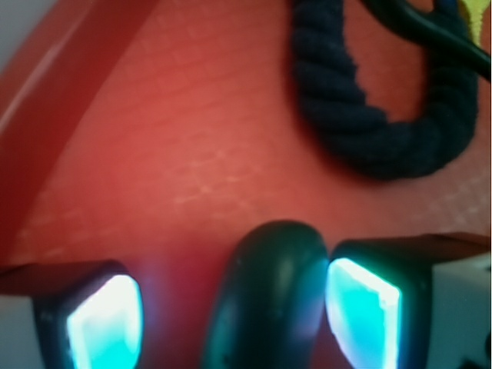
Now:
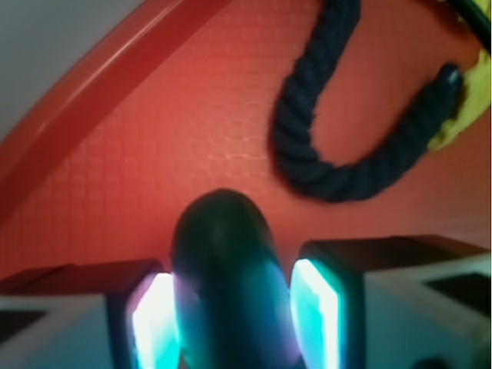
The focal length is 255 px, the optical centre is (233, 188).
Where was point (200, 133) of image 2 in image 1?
[214, 132]
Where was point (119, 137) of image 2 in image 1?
[95, 174]
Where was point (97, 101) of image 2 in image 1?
[45, 128]
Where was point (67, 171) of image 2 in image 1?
[26, 254]
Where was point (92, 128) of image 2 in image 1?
[49, 175]
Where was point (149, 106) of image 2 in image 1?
[127, 117]
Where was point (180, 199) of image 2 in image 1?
[219, 235]
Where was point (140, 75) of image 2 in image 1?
[101, 79]
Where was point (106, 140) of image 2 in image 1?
[75, 185]
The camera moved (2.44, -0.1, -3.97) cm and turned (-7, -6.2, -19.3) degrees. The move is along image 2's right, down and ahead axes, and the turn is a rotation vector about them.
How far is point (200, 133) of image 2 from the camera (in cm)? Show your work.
Same point in image 1: (214, 132)
Lens distortion: small
Corrected for the turn = (214, 132) rotated by (7, 6.2, 19.3) degrees = (267, 100)
Shift in x = 267 − 200 = 67 px
Pixels from centre = 267 − 233 = 34 px
Depth = (focal length × move right − pixels from centre × move ahead) / shift = (255 × 2.44 − 34 × (-3.97)) / 67 = (622.2 − (-134.98)) / 67 = 757.18 / 67 = 11.3 cm
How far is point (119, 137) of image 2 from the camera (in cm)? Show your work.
Same point in image 1: (95, 174)
Lens distortion: small
Corrected for the turn = (95, 174) rotated by (7, 6.2, 19.3) degrees = (142, 105)
Shift in y = 105 − 137 = -32 px
Pixels from centre = 105 − 188 = -83 px
Depth = (focal length × move down − pixels from centre × move ahead) / shift = (255 × (-0.1) − (-83) × (-3.97)) / (-32) = (-25.5 − 329.51) / (-32) = -355.01 / (-32) = 11.1 cm
